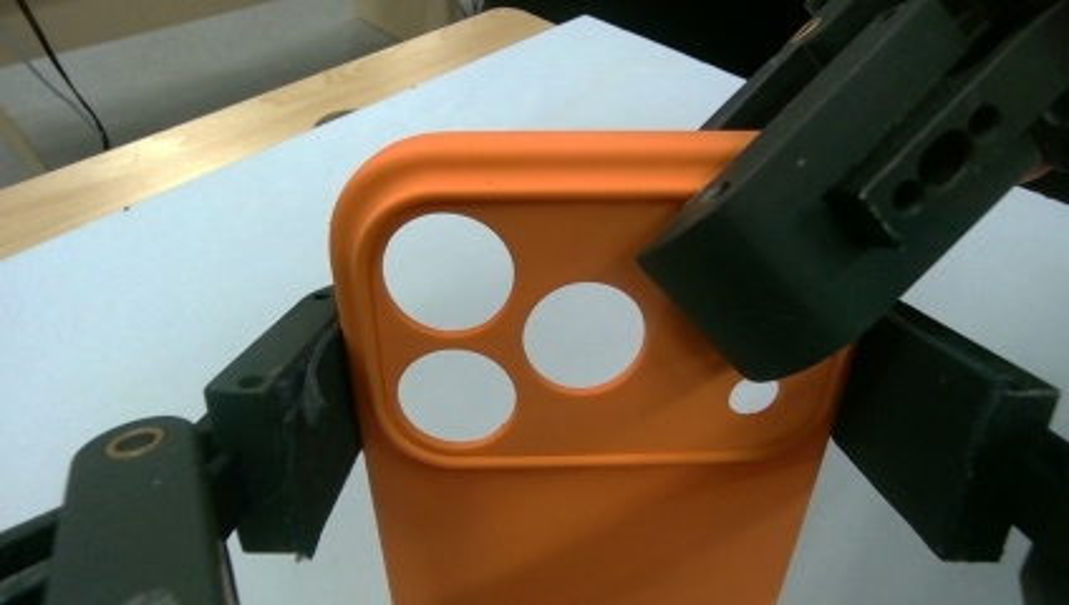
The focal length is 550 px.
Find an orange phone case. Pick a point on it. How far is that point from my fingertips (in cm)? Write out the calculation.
Where the fingertips would meet: at (583, 312), depth: about 11.2 cm
Orange phone case: at (593, 417), depth: about 8.5 cm
Forward = object depth - fingertip depth = 8.5 - 11.2 = -2.7 cm
Right of the fingertips: about -0.1 cm
Down from the fingertips: about 1.6 cm
Total distance = sqrt(forward^2 + right^2 + down^2) = sqrt((-2.7)^2 + (-0.1)^2 + 1.6^2) = 3.1 cm
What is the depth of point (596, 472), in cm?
9.0
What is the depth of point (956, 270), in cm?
29.2
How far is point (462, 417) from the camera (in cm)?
22.6
